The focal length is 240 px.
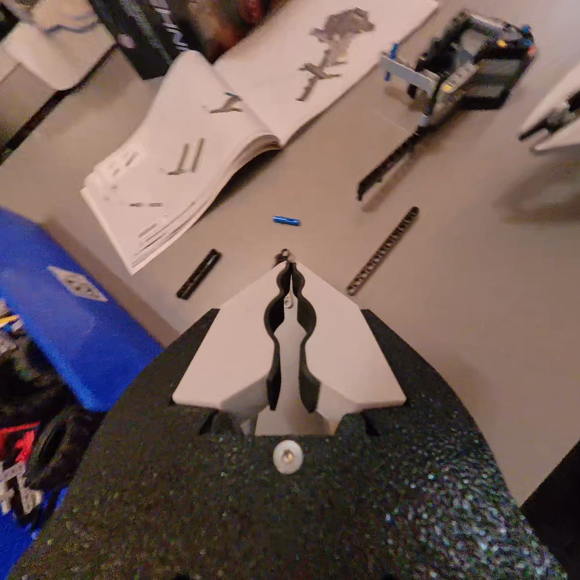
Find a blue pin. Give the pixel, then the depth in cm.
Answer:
(286, 220), 21.3 cm

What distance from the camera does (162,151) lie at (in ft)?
0.812

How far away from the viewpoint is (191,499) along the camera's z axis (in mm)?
44

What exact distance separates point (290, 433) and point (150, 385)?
0.487 ft

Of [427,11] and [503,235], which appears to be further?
[427,11]

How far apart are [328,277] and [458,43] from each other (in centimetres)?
20.4

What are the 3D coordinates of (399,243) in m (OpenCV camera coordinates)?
(0.088, -0.038, 0.197)

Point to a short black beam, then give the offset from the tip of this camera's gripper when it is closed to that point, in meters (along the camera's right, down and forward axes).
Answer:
(199,273), offset (-0.081, -0.001, 0.065)

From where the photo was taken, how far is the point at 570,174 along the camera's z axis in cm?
18.3

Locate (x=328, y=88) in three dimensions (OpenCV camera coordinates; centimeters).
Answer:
(3.7, -19.2, 23.1)

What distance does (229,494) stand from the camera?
1.76 inches

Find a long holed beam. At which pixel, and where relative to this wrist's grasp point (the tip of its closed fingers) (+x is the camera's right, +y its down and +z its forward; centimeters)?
[383, 251], offset (7.5, -1.7, 4.2)

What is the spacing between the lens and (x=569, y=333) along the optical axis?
0.165 meters

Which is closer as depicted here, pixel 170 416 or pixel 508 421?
pixel 170 416

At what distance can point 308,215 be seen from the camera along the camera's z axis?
0.706ft

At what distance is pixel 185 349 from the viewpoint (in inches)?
3.12

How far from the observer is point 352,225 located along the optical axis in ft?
0.677

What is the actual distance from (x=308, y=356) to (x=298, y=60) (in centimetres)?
30.1

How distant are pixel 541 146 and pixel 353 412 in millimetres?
161

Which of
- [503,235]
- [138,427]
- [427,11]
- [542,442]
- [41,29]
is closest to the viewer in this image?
[138,427]
